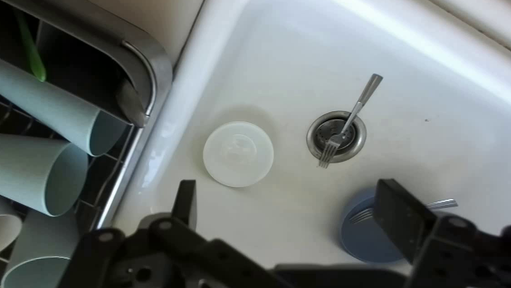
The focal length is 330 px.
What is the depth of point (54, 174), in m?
0.401
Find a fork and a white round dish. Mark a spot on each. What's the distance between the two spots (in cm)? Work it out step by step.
Fork: at (351, 119), depth ≈ 64.0 cm
White round dish: at (238, 154), depth ≈ 65.0 cm
Difference in the image plane ≈ 22.7 cm
Depth difference = 65.0 − 64.0 = 1.0 cm
Total distance = √(difference in the image plane² + depth difference²) = √(22.7² + 1.0²) = 22.7 cm
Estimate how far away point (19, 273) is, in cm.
40.8
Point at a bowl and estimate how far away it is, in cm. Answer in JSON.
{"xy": [369, 237], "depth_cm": 70.1}
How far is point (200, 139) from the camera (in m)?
0.659
